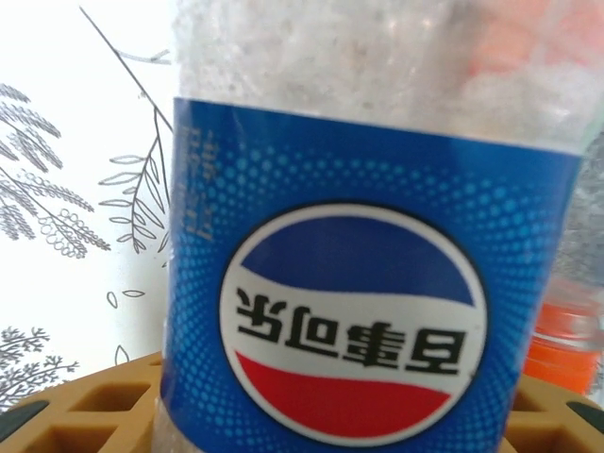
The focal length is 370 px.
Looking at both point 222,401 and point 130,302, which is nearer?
point 222,401

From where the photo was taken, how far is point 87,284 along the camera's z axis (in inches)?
3.79

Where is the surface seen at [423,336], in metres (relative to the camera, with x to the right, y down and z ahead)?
(0.017, 0.015, 0.052)

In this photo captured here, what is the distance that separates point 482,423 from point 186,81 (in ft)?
0.29

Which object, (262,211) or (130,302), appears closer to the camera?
(262,211)

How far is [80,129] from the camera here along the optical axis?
8.8cm

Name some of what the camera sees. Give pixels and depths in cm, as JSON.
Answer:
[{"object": "Pepsi bottle", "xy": [359, 311], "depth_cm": 5.2}]

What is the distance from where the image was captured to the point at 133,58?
0.288ft

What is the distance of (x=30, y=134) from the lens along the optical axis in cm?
8.6

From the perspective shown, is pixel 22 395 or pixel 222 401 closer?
pixel 222 401

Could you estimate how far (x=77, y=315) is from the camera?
9.7 centimetres

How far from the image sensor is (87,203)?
0.09 metres

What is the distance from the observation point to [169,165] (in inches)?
3.74

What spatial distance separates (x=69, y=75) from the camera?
0.280 ft

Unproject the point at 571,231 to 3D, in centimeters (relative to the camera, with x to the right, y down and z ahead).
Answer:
(9.7, 0.2, 13.3)

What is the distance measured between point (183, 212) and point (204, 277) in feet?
0.04

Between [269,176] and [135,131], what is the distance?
56mm

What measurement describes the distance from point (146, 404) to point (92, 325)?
47mm
